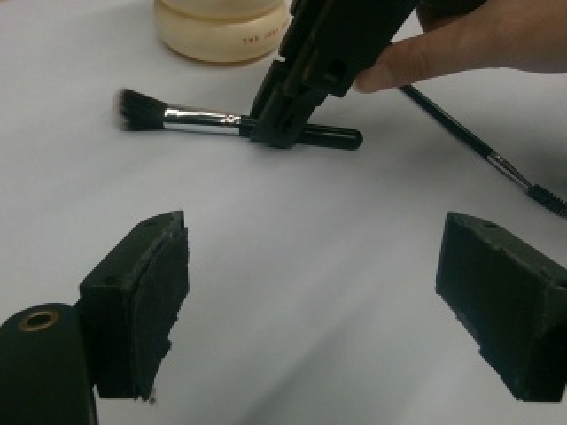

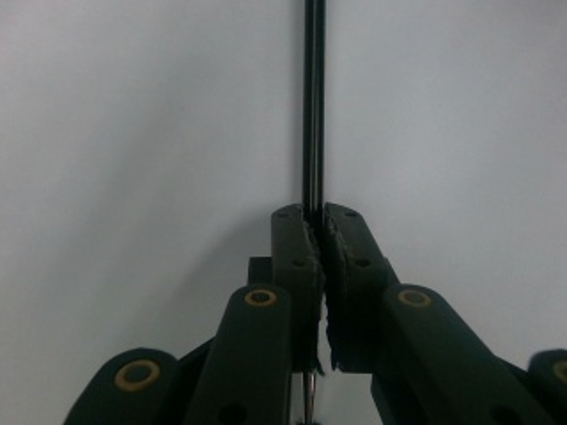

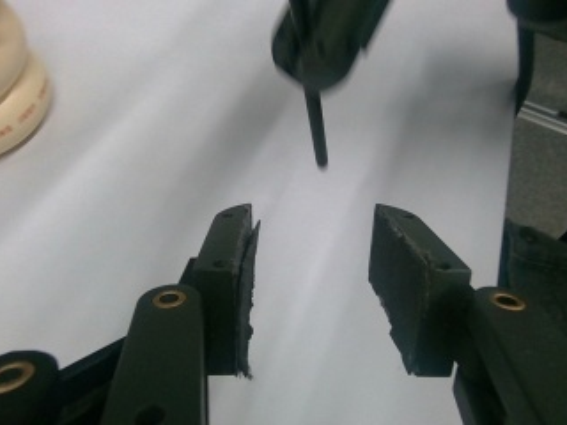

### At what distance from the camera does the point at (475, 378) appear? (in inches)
2.7

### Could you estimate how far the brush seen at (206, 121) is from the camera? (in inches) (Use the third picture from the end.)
9.2

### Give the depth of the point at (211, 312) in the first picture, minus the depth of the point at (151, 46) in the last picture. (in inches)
-4.9

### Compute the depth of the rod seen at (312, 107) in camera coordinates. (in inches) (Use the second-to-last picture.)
4.4

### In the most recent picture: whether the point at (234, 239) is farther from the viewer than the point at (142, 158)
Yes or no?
No

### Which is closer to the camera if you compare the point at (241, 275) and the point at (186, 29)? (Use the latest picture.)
point at (241, 275)

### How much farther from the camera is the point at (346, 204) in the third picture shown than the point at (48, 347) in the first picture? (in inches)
7.2

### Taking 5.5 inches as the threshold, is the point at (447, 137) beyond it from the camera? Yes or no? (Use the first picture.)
Yes

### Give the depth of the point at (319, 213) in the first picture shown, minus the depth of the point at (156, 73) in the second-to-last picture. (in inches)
3.8

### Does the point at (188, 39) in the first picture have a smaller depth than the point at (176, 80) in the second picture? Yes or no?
No

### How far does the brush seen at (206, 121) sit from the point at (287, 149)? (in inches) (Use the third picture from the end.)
2.1

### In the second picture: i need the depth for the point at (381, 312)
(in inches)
2.7

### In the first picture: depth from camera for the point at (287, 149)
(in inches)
9.2

